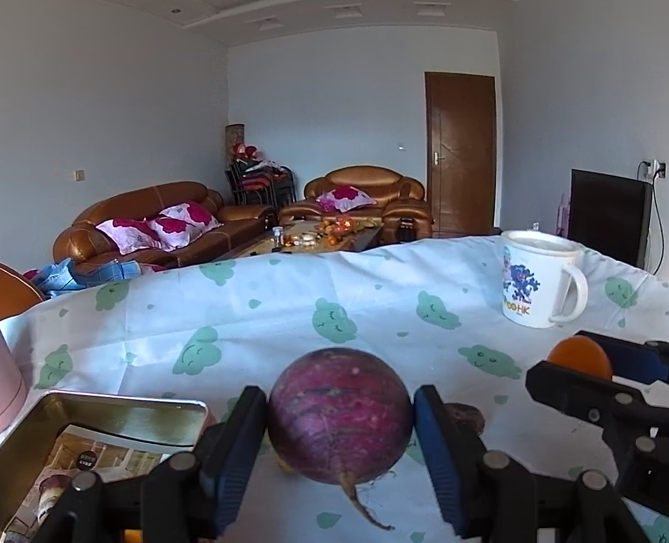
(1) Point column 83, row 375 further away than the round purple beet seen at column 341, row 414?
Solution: yes
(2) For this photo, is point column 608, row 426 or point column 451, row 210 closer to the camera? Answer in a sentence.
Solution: Of point column 608, row 426 and point column 451, row 210, the one in front from the camera's view is point column 608, row 426.
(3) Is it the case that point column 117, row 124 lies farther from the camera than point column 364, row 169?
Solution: no
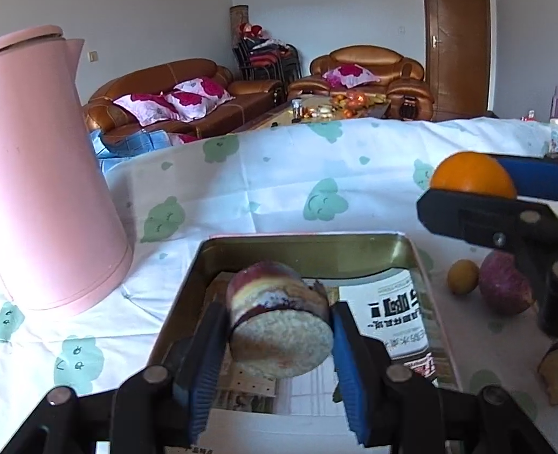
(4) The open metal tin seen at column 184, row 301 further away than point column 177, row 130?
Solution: no
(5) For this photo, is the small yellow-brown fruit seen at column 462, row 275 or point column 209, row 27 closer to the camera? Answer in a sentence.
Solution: Of the small yellow-brown fruit seen at column 462, row 275 and point column 209, row 27, the one in front from the camera's view is the small yellow-brown fruit seen at column 462, row 275.
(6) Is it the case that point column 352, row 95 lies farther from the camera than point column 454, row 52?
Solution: no
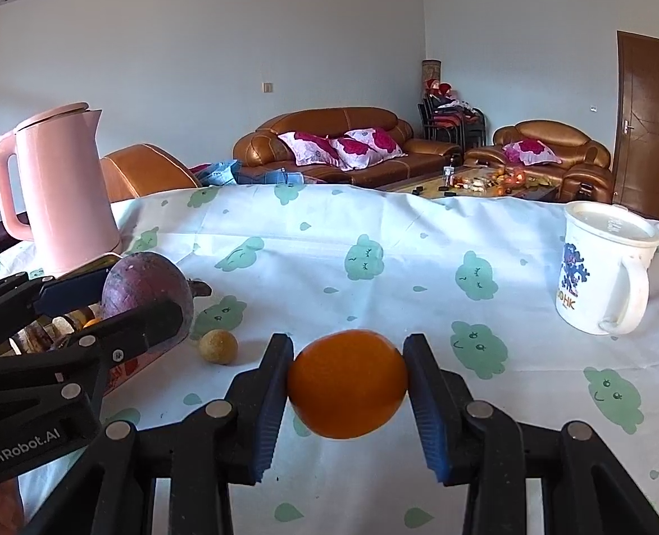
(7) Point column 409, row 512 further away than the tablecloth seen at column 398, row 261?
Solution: no
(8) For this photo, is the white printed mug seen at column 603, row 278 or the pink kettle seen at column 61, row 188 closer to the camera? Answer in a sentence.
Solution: Of the white printed mug seen at column 603, row 278 and the pink kettle seen at column 61, row 188, the one in front from the camera's view is the white printed mug.
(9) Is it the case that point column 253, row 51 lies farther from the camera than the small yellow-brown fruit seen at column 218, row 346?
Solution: yes
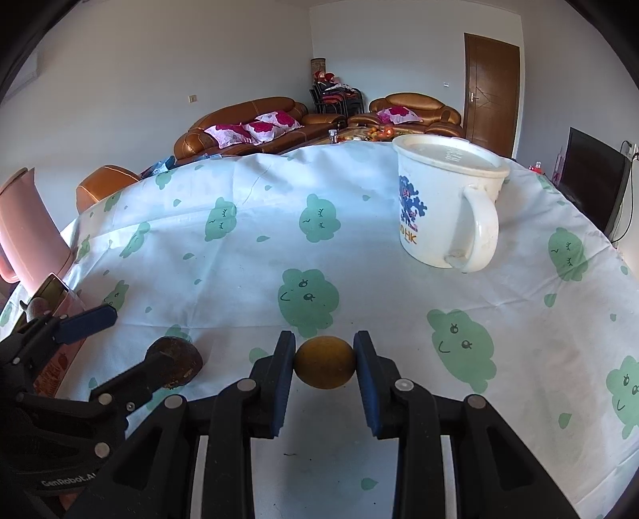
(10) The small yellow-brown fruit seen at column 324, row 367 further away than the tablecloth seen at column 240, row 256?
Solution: no
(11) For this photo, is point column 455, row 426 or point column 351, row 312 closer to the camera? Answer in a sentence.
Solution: Of point column 455, row 426 and point column 351, row 312, the one in front from the camera's view is point column 455, row 426.
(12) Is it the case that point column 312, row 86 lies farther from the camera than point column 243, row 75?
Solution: yes
